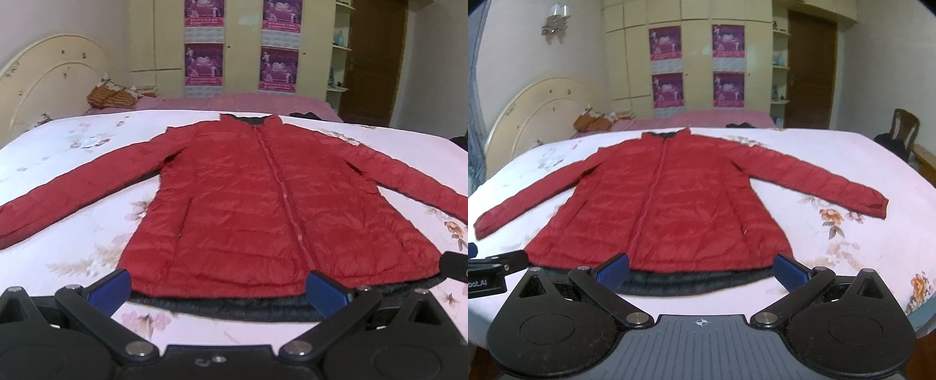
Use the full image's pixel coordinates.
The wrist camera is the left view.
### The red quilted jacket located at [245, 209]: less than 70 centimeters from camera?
Yes.

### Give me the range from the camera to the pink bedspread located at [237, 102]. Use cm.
199.4 centimeters.

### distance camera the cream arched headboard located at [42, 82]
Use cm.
115.0 centimeters.

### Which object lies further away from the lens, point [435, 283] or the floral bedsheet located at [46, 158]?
The floral bedsheet located at [46, 158].

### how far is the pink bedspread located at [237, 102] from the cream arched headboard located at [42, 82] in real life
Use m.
1.377 meters.

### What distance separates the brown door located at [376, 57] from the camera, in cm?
267.8 centimeters.

